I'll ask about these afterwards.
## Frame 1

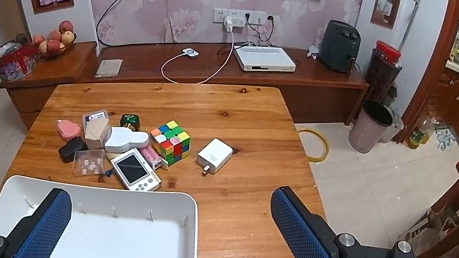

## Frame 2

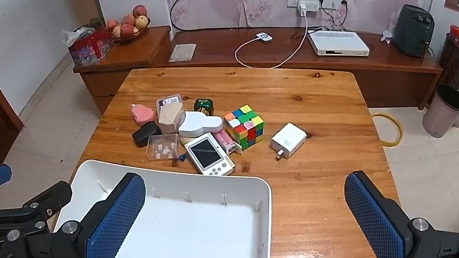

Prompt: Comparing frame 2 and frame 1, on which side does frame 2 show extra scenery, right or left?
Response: left

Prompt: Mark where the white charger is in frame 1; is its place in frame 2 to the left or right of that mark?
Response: right

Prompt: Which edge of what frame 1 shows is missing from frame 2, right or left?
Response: right

